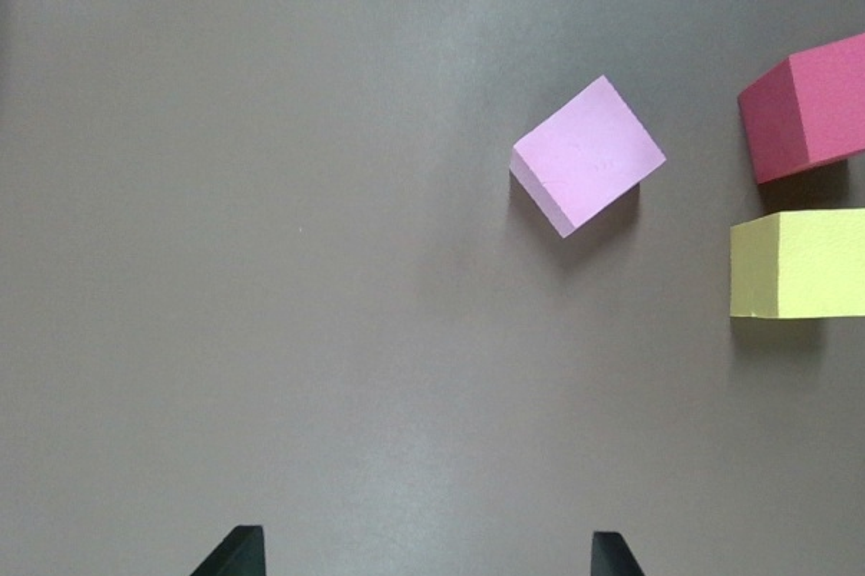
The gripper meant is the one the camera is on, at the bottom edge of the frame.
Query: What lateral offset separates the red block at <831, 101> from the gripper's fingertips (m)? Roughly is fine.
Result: Probably 0.21 meters to the right.
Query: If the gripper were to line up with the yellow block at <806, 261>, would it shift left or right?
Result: Right, no doubt.
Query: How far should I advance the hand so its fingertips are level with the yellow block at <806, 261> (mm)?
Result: Approximately 152 millimeters.
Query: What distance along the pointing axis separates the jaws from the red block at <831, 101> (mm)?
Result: 155 millimeters along the approach axis.
